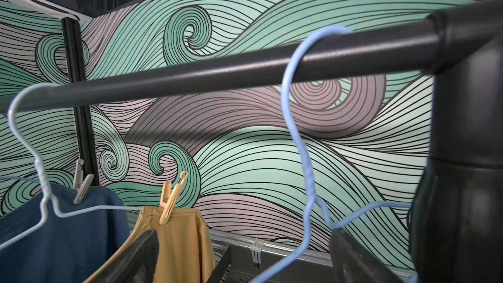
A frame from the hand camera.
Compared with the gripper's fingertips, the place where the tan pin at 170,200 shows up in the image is higher.
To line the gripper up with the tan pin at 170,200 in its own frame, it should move 4.2 inches left and 4.9 inches down.
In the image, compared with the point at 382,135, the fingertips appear lower.
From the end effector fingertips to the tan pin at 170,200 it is 8.6 inches.
